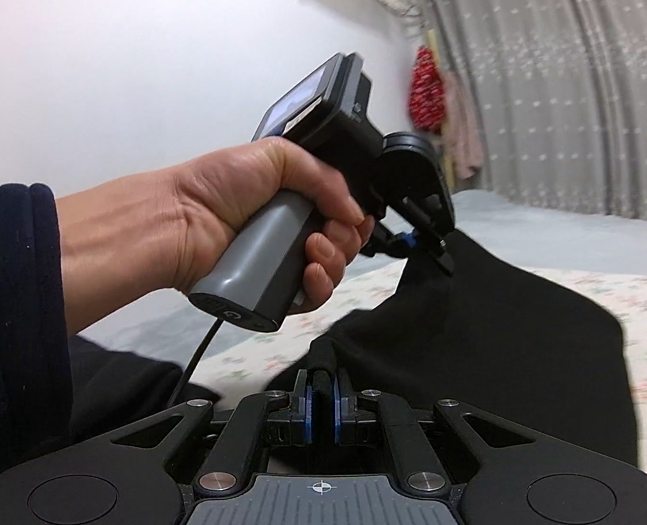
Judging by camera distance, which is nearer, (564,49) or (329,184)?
(329,184)

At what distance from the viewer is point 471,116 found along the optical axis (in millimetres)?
1929

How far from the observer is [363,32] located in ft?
5.53

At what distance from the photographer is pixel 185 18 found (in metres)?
0.95

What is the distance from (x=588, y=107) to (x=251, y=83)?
1.77m

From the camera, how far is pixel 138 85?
887 mm

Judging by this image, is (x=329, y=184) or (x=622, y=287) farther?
(x=622, y=287)

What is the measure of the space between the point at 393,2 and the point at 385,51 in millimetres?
337

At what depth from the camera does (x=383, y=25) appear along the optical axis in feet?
5.97

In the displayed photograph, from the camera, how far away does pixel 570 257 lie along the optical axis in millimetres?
595

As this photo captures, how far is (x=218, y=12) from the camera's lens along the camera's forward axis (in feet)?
3.42

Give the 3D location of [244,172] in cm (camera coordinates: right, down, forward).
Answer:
(-4.2, -4.8, 18.3)

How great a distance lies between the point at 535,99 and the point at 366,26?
41.52 inches

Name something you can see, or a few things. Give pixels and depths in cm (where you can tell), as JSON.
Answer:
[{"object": "white wall", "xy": [132, 57], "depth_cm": 85.1}, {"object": "black pants", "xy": [504, 338]}]

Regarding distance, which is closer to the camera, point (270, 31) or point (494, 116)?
point (270, 31)

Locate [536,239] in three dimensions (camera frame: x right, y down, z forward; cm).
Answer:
(50.4, -6.3, 74.4)

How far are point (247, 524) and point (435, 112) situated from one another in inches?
88.90

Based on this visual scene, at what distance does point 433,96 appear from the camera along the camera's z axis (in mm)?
1928
